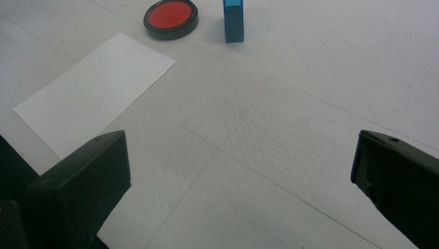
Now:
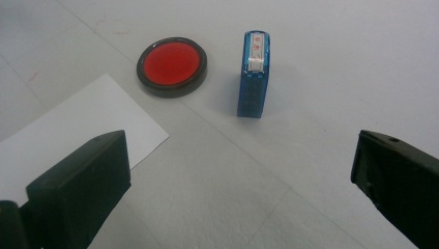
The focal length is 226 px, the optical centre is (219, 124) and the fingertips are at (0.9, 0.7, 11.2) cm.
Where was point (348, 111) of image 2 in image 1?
[310, 28]
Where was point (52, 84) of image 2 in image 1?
[77, 45]
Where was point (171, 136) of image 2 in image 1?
[177, 62]
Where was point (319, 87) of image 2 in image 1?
[286, 17]
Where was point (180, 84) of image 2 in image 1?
[179, 26]
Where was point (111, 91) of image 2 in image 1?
[125, 42]
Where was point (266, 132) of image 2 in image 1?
[249, 49]
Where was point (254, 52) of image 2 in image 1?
out of view
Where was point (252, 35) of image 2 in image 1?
out of view
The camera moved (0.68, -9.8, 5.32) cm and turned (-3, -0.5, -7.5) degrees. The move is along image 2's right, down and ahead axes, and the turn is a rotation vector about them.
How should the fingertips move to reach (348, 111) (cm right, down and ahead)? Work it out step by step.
In image 1: (310, 28)
Lens distortion: small
Corrected for the turn = (310, 28) rotated by (3, 0.5, 7.5) degrees = (327, 27)
Disparity in y = 27 - 111 = -84 px
Pixels from centre = 27 - 124 = -97 px
Depth = (focal length × move down - pixels from centre × move ahead) / disparity = (226 × (-9.8) - (-97) × 5.32) / (-84) = (-2214.8 - (-516.04)) / (-84) = -1698.76 / (-84) = 20.2 cm
Right of the camera = (x - centre x) × depth / focal length = (348 - 219) × 20.2 / 226 = 11.5 cm
Down from the camera = (y - centre y) × depth / focal length = (111 - 124) × 20.2 / 226 = -1.2 cm
Offset = (right, down, depth) - fingertips = (11.5, -1.2, 20.2) - (0.9, 0.7, 11.2) = (10.6, -1.9, 9.0) cm
If I closed now, would that point be between the fingertips? no
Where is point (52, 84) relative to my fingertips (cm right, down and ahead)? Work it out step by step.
In image 1: (77, 45)
Lens distortion: small
Corrected for the turn = (77, 45) rotated by (3, 0.5, 7.5) degrees = (89, 14)
Disparity in y = 14 - 84 = -70 px
Pixels from centre = 14 - 124 = -110 px
Depth = (focal length × move down - pixels from centre × move ahead) / disparity = (226 × (-9.8) - (-110) × 5.32) / (-70) = (-2214.8 - (-585.2)) / (-70) = -1629.6 / (-70) = 23.3 cm
Right of the camera ≈ -17.4 cm
Down from the camera ≈ -4.1 cm
Offset = (right, down, depth) - fingertips = (-17.4, -4.1, 23.3) - (0.9, 0.7, 11.2) = (-18.3, -4.8, 12.1) cm
If I closed now, would that point be between the fingertips? no
